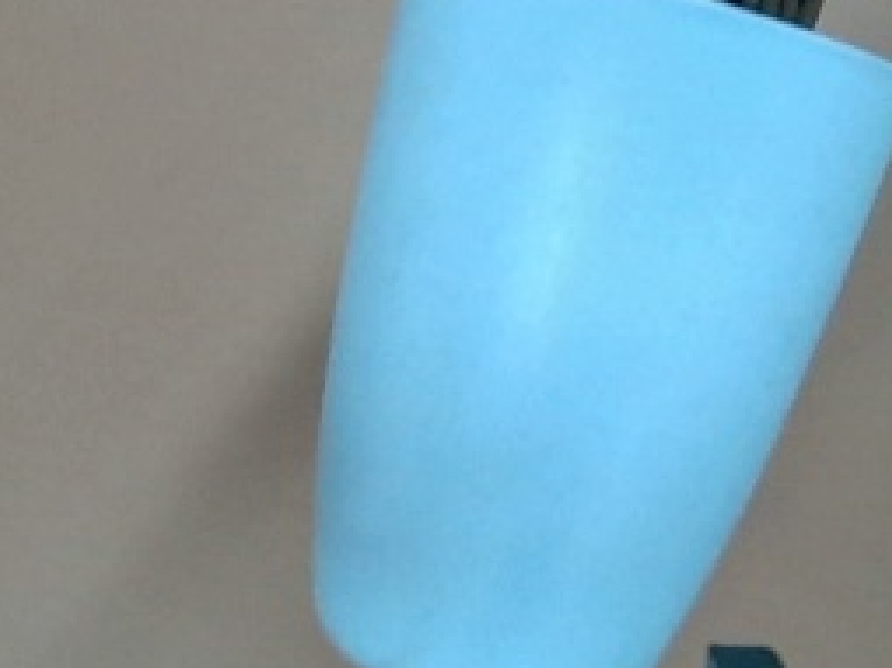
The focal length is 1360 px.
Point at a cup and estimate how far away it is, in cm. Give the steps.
Pixel: (624, 173)
Endpoints: (344, 277), (782, 423)
Apparent size = sqrt((782 - 344)^2 + (423 - 277)^2) = 462 px
True size ≈ 8.5 cm
Distance = focal length * true size / apparent size = 1360 * 8.5 / 462 = 25.0 cm
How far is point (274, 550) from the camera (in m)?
0.647
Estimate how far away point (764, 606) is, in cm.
64.0
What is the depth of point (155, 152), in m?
0.689
